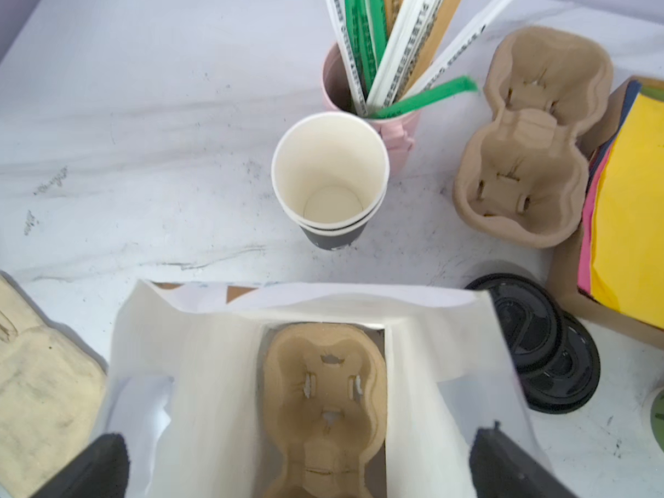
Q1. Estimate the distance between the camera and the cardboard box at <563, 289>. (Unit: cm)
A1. 32.1

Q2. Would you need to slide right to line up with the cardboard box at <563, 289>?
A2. yes

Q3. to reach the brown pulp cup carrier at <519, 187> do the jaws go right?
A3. yes

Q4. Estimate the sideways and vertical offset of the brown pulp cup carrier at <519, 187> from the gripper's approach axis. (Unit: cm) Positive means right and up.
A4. [22.3, -3.2]

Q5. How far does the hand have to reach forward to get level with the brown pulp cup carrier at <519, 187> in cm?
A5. 29.6

